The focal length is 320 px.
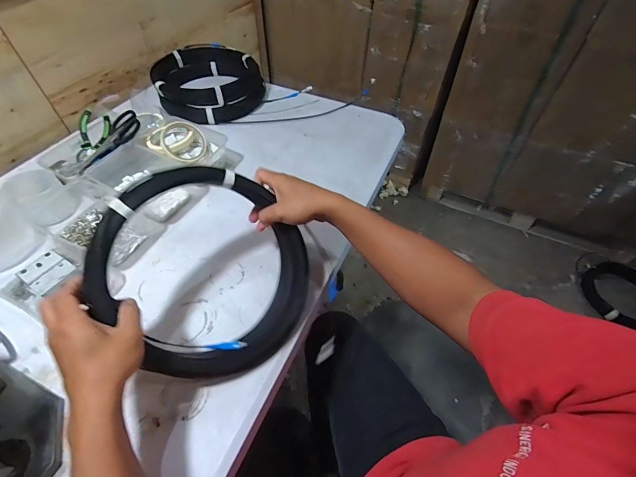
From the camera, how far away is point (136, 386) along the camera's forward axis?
44.0cm

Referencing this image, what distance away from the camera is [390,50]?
1.256 metres

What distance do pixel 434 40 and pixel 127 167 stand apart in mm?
1106

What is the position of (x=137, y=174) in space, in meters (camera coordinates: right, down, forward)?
(-0.391, -0.140, 0.687)

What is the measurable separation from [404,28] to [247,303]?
3.881 feet

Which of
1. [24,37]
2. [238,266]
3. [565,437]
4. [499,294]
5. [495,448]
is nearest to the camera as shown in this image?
[565,437]

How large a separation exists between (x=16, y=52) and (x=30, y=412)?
808mm

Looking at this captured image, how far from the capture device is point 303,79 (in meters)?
1.562

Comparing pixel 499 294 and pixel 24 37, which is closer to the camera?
pixel 499 294

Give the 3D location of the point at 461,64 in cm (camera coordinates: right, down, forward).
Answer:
(53.4, -64.5, 117.7)

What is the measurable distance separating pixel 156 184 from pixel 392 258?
32.5 centimetres

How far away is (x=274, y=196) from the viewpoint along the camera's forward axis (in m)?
0.476

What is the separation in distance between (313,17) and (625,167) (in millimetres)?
1312

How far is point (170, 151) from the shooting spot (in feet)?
2.124

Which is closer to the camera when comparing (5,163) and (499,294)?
(499,294)

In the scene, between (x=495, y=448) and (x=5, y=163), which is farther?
(x=5, y=163)

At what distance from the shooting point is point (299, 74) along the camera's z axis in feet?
5.088

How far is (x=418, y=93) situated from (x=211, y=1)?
884 millimetres

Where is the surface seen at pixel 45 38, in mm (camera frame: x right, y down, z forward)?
(-669, -491, 778)

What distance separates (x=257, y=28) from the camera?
4.746 feet

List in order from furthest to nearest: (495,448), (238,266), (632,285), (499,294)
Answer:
1. (632,285)
2. (238,266)
3. (499,294)
4. (495,448)

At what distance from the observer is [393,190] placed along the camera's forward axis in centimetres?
171.1

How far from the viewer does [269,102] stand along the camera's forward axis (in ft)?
2.823
